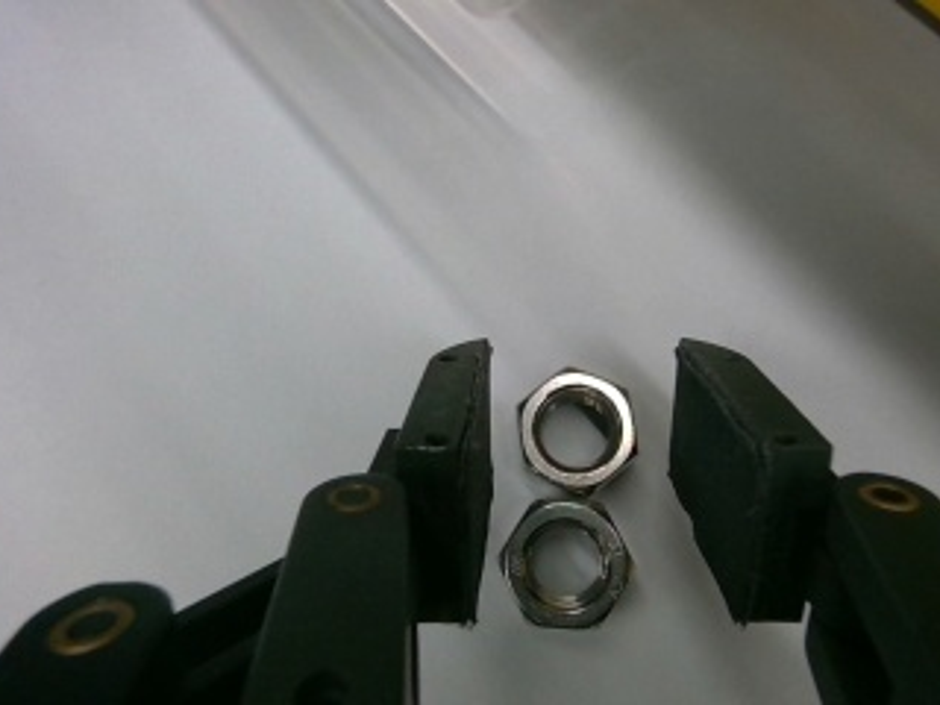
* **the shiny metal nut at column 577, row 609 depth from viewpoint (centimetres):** 11.0
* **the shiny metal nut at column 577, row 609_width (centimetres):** 2.1
